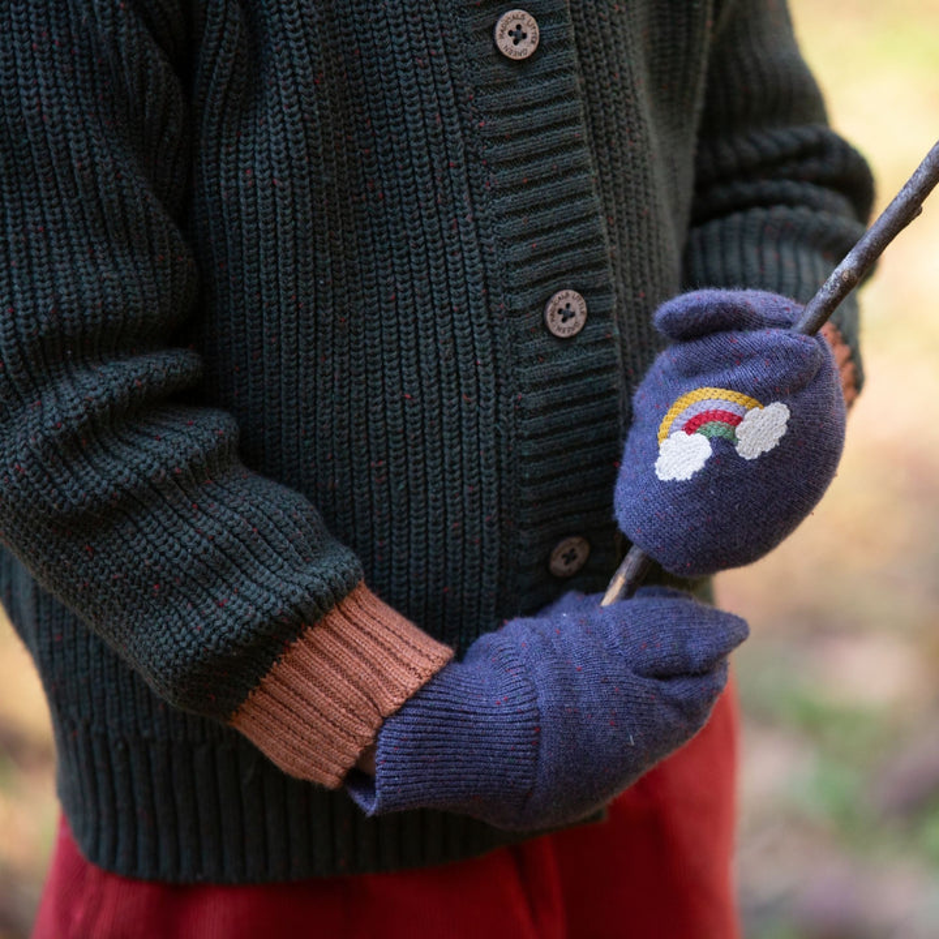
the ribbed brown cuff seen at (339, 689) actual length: 7.2 cm
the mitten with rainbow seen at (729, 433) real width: 7.7 cm
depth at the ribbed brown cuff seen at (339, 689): 62.8 cm
